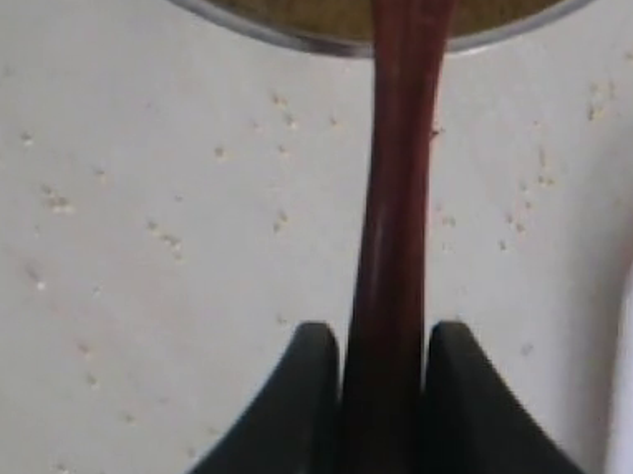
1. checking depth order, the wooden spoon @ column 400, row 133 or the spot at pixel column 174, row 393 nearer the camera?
The wooden spoon @ column 400, row 133
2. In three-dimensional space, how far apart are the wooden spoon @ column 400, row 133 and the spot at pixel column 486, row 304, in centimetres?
14.1 cm
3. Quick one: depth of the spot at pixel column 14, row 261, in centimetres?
20.1 cm
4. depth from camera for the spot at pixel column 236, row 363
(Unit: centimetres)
22.5 cm
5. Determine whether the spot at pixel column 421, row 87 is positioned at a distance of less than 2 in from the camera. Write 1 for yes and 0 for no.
0
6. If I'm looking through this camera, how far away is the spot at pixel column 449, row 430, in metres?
0.092 m
